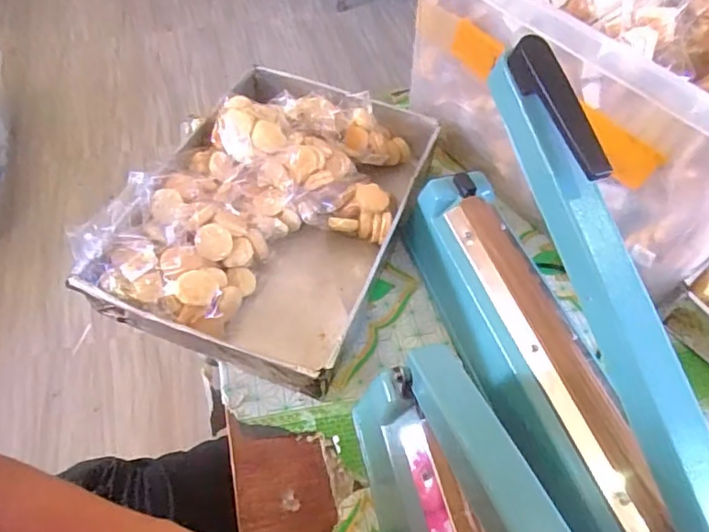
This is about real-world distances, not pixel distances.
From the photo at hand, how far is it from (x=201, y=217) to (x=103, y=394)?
2.615 feet

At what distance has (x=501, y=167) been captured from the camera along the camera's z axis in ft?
2.02

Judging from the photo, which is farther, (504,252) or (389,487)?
(504,252)

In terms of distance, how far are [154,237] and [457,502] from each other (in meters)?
0.35

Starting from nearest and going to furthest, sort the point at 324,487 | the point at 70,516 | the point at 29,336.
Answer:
the point at 70,516 → the point at 324,487 → the point at 29,336

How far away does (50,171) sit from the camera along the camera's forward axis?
1.67 m

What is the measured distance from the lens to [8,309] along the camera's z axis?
1238 millimetres

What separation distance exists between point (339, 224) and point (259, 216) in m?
0.08

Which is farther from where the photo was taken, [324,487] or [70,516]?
[324,487]

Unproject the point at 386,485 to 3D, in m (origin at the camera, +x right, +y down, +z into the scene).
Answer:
(0.024, 0.170, 0.432)

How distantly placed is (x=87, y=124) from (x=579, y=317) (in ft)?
5.25

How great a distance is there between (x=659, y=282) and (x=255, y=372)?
1.258ft

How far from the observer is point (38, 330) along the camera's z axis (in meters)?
1.22

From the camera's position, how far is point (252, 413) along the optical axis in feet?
1.52

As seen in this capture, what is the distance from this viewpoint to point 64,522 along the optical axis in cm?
33.4

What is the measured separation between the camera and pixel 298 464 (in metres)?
0.44

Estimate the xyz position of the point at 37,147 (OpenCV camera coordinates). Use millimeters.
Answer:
(-957, -356, 1681)

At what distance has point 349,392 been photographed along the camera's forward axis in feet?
1.57

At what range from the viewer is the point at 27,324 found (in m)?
1.23

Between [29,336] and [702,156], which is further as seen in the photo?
[29,336]

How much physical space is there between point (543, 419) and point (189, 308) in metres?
0.30

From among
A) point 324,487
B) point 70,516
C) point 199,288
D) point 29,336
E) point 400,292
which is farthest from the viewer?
point 29,336

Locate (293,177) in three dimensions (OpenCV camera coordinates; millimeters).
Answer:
(-60, -88, 550)
